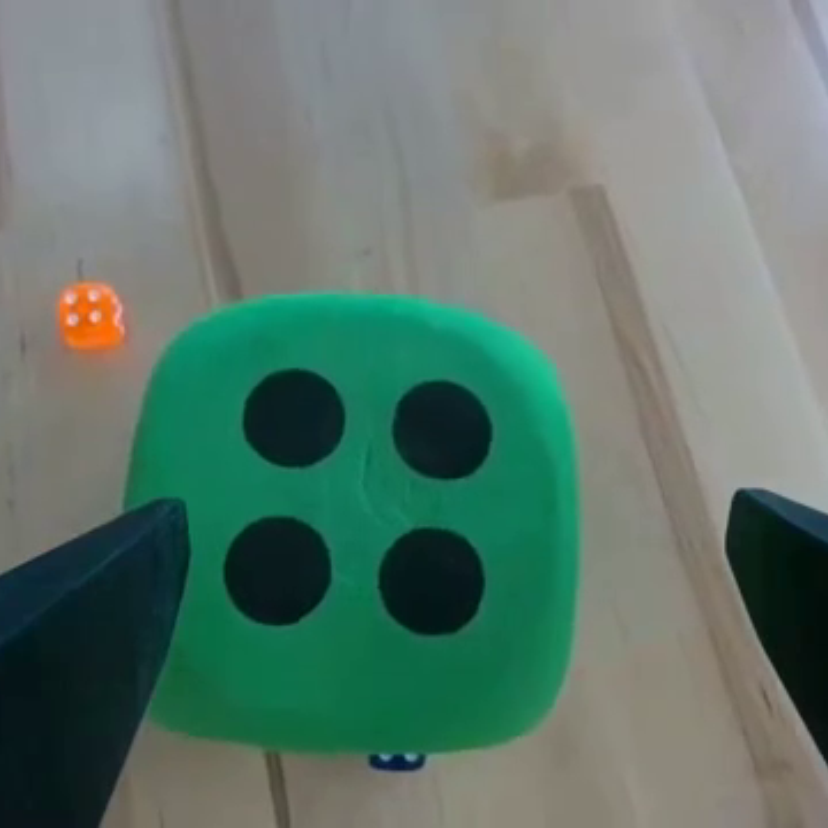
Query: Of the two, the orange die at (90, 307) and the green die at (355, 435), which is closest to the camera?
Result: the green die
